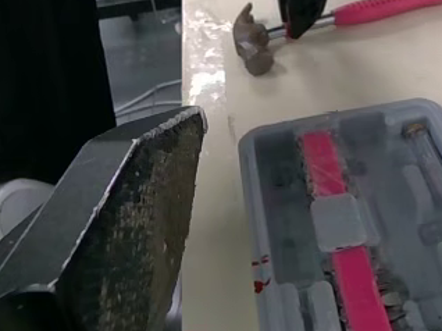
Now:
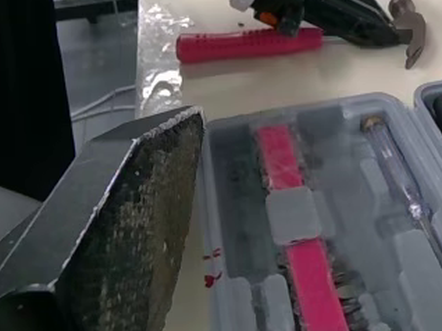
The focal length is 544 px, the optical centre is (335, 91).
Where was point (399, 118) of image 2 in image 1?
[441, 125]
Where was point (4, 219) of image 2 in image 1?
hidden
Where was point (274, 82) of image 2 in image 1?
[315, 87]
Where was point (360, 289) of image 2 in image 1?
[404, 297]
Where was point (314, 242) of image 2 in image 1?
[359, 249]
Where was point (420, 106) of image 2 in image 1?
out of view
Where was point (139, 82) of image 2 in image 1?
[185, 86]
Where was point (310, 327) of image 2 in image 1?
out of view
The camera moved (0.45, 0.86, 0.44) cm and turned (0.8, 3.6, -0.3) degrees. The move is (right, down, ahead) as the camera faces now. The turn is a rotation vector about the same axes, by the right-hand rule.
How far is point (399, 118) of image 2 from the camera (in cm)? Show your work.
Same point in image 1: (441, 125)
Lens distortion: small
Without the rotation = (441, 125) rotated by (-0.8, -3.6, 0.3) degrees = (406, 133)
Shift in y = 133 - 118 = 15 px
Pixels from centre = 133 - 91 = 42 px
Depth = (focal length * move down - pixels from centre * move ahead) / shift = (544 * 0.86 - 42 * 0.44) / 15 = (467.84 - 18.48) / 15 = 449.36 / 15 = 30.0 cm
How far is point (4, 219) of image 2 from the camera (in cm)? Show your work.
Same point in image 1: hidden, so can't triangulate
Depth ~ 37.3 cm
